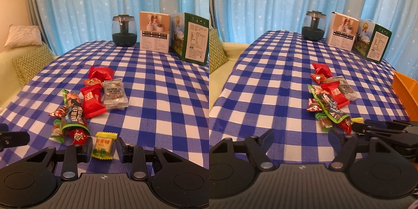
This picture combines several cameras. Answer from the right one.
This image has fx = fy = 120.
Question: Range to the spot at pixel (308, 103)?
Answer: approx. 26.2 cm

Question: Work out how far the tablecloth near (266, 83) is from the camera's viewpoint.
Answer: approx. 27.4 cm

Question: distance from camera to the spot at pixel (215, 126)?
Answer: approx. 16.4 cm

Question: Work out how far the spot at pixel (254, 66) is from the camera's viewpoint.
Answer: approx. 31.2 cm

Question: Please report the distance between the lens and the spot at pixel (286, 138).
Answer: approx. 19.4 cm

